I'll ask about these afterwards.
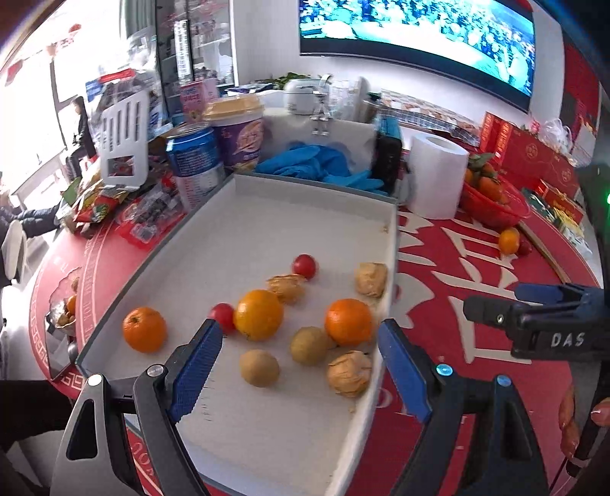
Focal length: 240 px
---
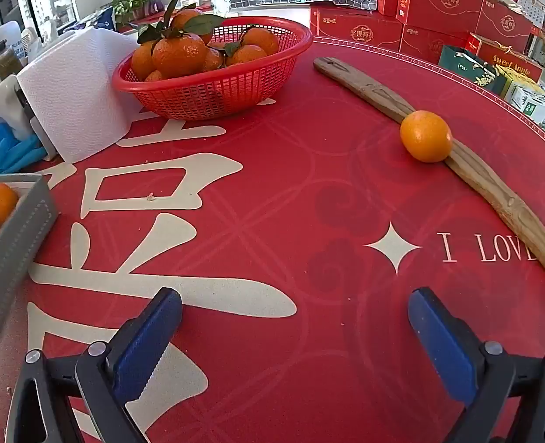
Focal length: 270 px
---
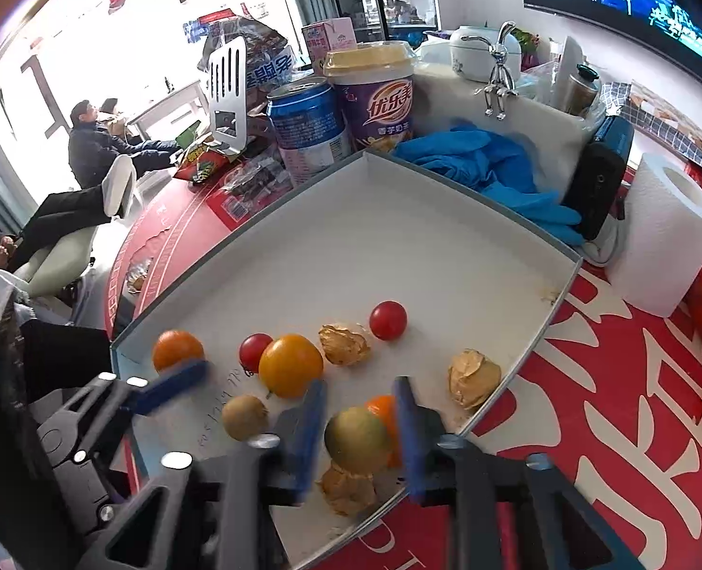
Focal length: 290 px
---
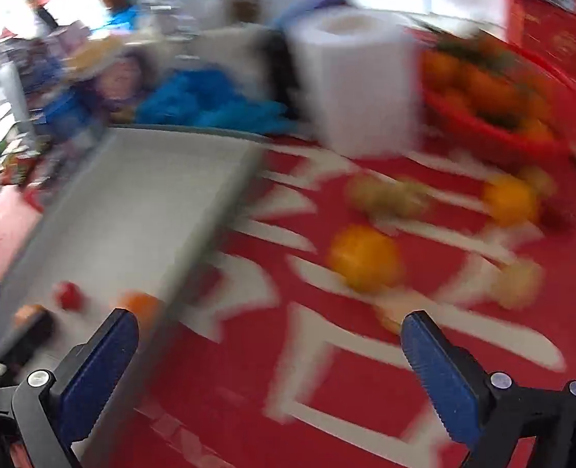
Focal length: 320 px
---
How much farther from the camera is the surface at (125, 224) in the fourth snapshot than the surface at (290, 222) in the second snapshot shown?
4.8 in
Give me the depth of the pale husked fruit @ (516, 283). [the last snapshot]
5.5 in
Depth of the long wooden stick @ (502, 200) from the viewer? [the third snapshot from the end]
5.0 in
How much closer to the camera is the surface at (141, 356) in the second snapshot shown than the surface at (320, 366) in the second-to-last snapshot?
3.1 in
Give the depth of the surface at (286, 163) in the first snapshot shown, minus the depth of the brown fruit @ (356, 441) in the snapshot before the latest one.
7.3 in
